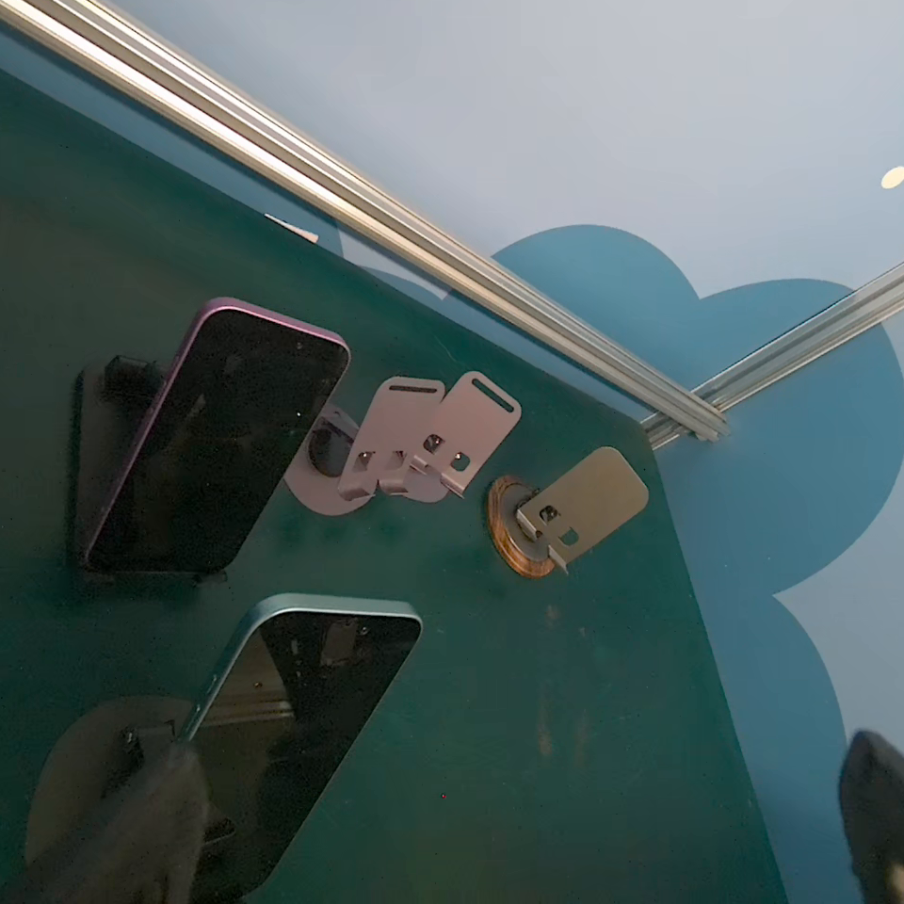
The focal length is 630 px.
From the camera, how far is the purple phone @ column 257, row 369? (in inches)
10.8 inches

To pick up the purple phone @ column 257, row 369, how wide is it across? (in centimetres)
7.0 centimetres

